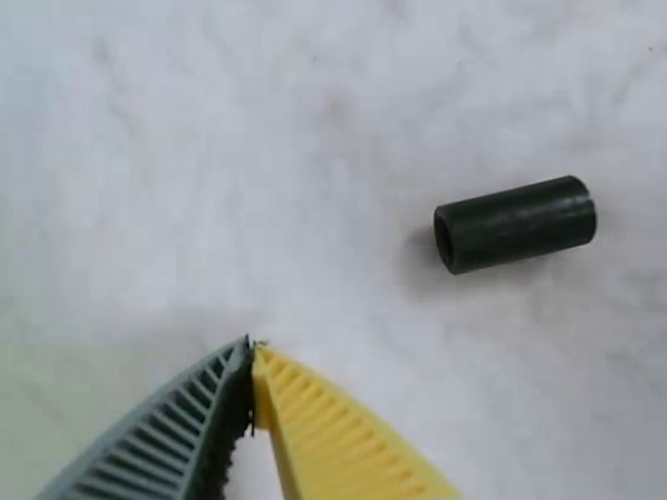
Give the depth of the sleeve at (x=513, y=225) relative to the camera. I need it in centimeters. 13.1 centimeters.
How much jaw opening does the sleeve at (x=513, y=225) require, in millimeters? 18 millimeters.
